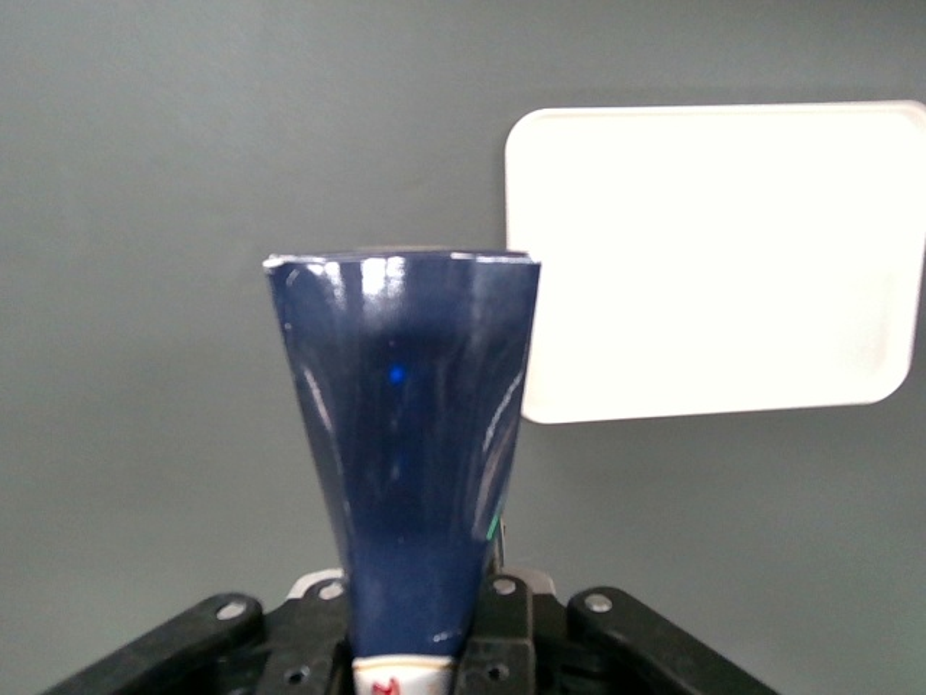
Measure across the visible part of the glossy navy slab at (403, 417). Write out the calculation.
Physical span: about 6.5 cm
Edge pixels: (401, 252), (408, 653)
Span in pixels = sqrt((408 - 401)^2 + (653 - 252)^2) = 401 px
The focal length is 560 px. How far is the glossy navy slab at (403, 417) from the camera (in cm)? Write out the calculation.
Depth = focal length * physical span / span in pixels = 560 * 6.5 / 401 = 9.1 cm
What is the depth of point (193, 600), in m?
0.52
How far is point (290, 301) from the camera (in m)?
0.09
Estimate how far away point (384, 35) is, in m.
0.42
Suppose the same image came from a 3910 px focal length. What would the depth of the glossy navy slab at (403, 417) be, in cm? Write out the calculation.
Depth = focal length * physical span / span in pixels = 3910 * 6.5 / 401 = 63.4 cm
